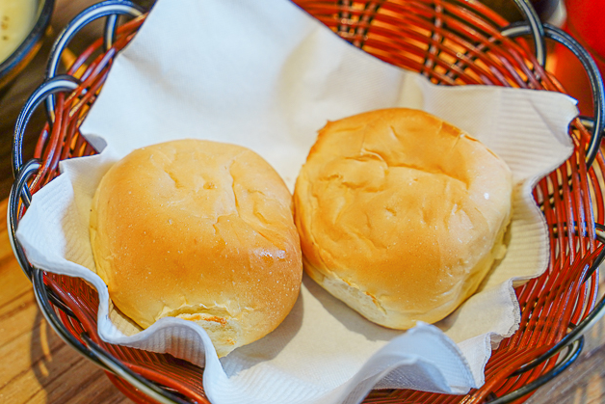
### Planning a pinch grasp on the bread roll with cracked crust near (401, 214): how wide is it?
A. 68 mm
B. 287 mm
C. 588 mm
D. 140 mm
A

